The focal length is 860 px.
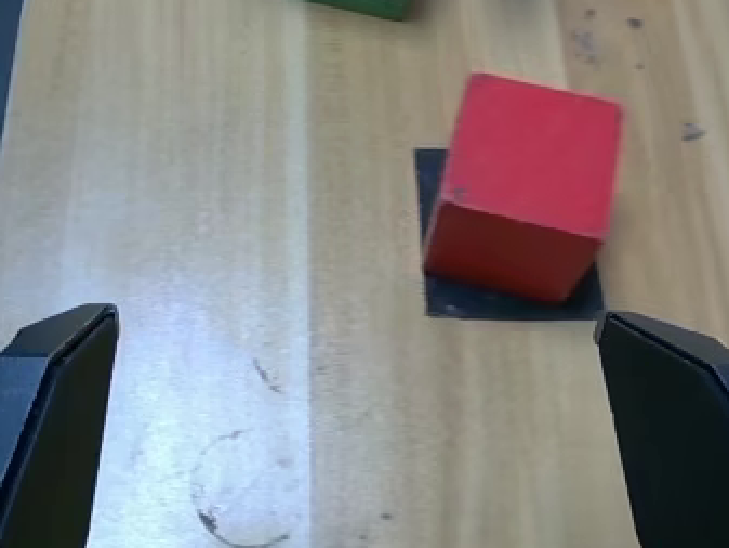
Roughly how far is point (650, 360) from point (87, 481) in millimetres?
75

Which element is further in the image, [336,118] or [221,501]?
[336,118]

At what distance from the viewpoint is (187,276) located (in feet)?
0.783

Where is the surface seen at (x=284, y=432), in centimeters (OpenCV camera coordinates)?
(-2.1, 4.1, 22.1)

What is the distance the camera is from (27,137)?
254 mm

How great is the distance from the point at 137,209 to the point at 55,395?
6.33 inches

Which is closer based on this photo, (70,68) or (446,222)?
(446,222)

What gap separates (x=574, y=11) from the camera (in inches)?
11.43

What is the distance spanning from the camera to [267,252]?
0.244 m

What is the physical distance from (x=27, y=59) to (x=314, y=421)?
0.150 metres

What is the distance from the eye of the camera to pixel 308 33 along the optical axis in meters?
0.279

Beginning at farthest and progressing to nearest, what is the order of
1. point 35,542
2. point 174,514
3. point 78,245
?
point 78,245 > point 174,514 > point 35,542

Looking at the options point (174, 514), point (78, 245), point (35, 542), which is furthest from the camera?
point (78, 245)

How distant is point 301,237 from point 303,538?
0.278 ft

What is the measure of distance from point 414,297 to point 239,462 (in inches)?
2.63

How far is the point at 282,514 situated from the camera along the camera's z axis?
0.212 meters

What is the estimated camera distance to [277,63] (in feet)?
0.894

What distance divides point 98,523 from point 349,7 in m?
0.178

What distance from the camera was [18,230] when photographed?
0.791 feet

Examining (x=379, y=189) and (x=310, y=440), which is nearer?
(x=310, y=440)

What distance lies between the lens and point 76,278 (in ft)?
0.774

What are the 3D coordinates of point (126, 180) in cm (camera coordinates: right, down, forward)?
(-7.1, -2.8, 25.0)

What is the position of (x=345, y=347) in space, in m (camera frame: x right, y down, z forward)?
(-0.006, 0.020, 0.233)
